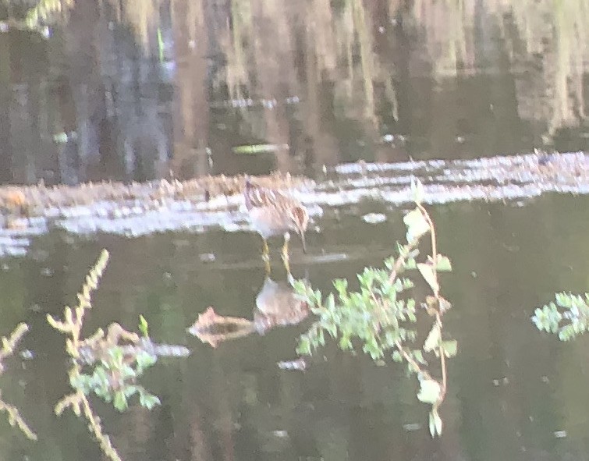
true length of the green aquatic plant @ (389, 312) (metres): 0.40
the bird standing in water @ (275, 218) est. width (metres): 0.08
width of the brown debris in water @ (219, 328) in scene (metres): 0.06
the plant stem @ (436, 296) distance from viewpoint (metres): 1.60
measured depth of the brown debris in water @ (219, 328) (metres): 1.59
